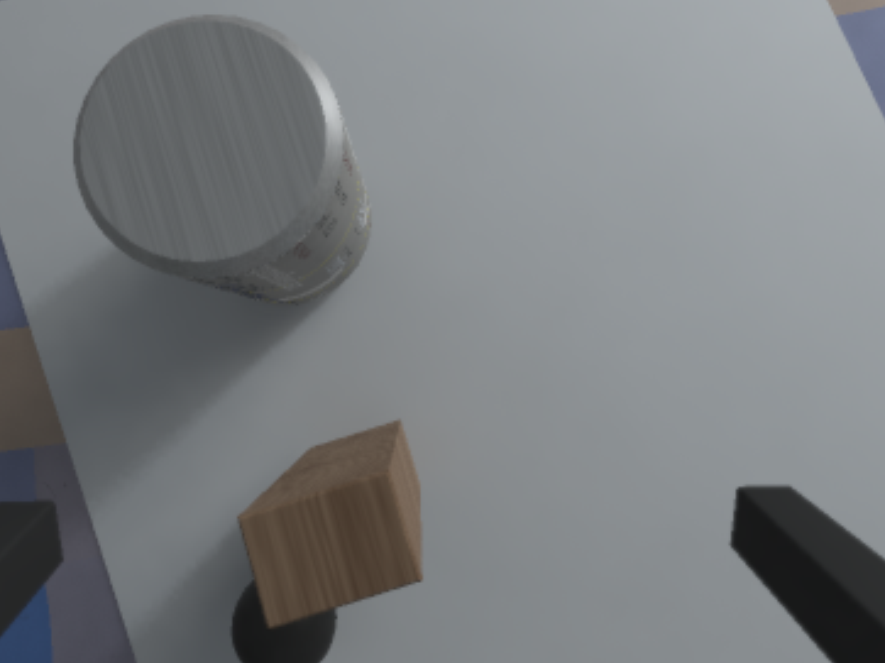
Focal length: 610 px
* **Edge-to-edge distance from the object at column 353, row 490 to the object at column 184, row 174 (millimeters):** 60
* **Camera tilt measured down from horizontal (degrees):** 87
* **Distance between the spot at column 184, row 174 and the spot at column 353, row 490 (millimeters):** 93
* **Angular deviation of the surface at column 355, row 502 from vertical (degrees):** 90
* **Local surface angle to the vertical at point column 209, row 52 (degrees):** 90
